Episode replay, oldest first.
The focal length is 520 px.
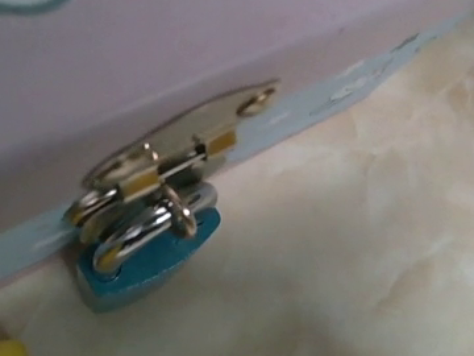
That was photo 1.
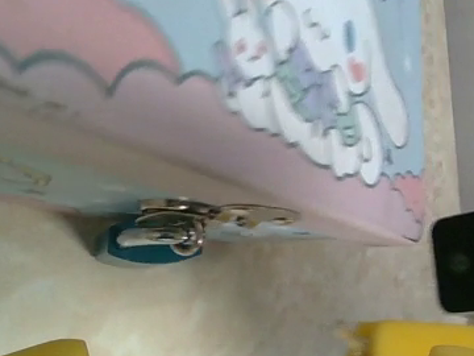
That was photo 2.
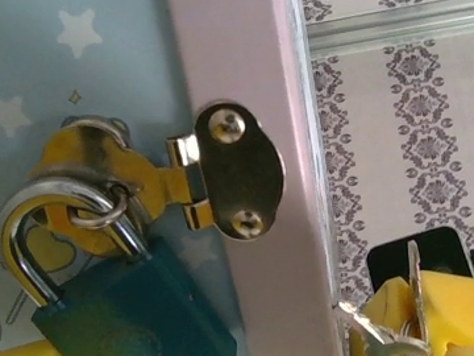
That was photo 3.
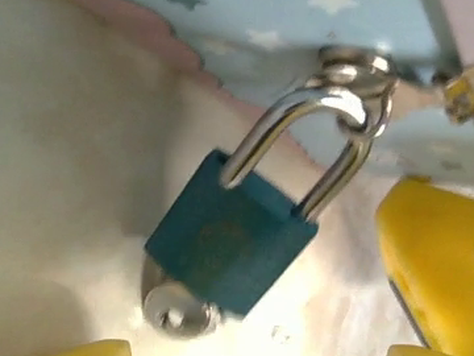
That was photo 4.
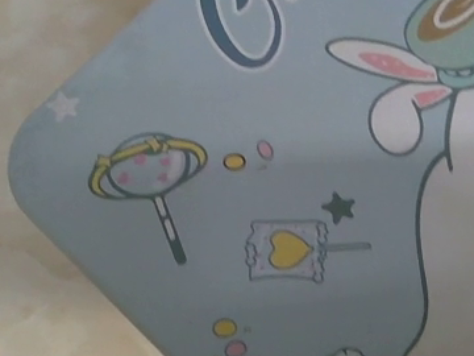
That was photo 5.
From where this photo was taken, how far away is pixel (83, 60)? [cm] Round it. 18 centimetres
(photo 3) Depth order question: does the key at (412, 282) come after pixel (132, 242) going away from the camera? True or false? True
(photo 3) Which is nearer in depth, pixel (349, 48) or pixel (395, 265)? Pixel (395, 265)
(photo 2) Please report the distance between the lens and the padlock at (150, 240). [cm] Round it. 12 centimetres
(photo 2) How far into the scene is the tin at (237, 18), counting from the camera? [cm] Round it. 8 centimetres
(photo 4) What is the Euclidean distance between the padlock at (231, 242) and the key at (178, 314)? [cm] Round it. 2 centimetres
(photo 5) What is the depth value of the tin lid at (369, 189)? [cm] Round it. 10 centimetres
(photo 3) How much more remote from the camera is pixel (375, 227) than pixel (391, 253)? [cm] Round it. 43 centimetres
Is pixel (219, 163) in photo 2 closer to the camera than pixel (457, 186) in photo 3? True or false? True
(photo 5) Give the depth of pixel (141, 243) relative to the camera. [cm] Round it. 10 centimetres
